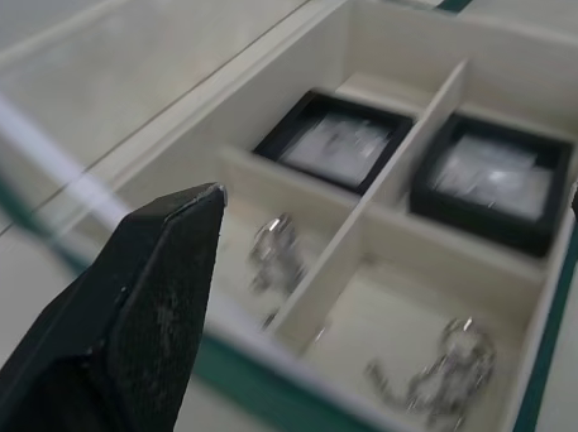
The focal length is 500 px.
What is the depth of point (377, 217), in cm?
21.4
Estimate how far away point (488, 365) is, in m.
0.191
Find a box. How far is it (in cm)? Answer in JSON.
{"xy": [141, 100], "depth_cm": 22.4}
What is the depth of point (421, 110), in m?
0.316
